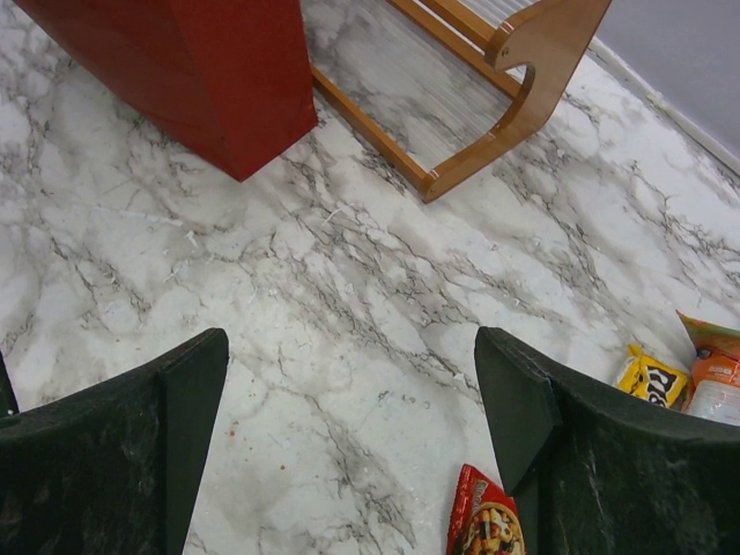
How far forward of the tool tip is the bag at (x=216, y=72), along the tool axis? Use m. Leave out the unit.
0.272

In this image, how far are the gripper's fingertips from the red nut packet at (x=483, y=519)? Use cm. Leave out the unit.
22.3

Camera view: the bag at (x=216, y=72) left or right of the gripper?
left

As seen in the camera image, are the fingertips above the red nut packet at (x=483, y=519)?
yes

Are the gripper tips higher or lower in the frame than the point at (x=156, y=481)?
higher

